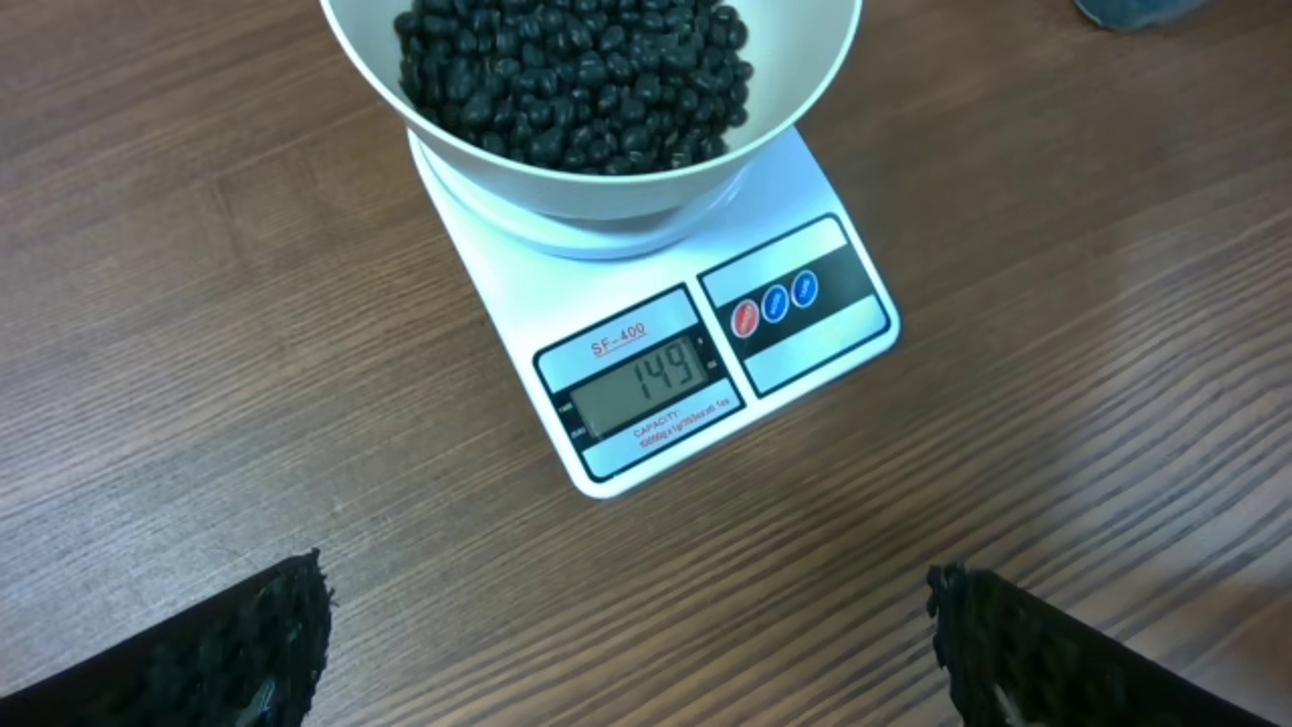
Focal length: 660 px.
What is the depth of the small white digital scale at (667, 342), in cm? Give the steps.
True size ≈ 15.0 cm
Edges: (494, 324), (816, 163)
Apparent size = √((816 - 494)² + (324 - 163)²) = 360 px
Depth = focal length × true size / apparent size = 660 × 15.0 / 360 = 27.5 cm
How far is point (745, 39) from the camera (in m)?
0.261
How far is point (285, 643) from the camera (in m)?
0.084
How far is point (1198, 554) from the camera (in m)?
0.285
